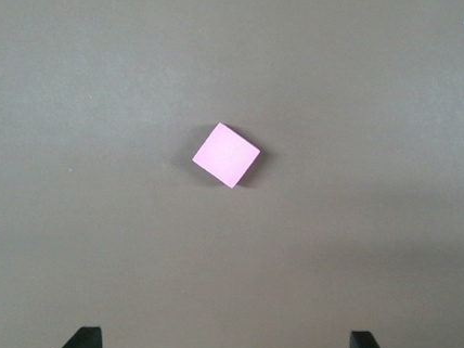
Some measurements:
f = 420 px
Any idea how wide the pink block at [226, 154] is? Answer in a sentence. The pink block at [226, 154] is roughly 0.063 m across.
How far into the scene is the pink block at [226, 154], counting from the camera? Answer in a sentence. The pink block at [226, 154] is at a depth of 0.532 m.
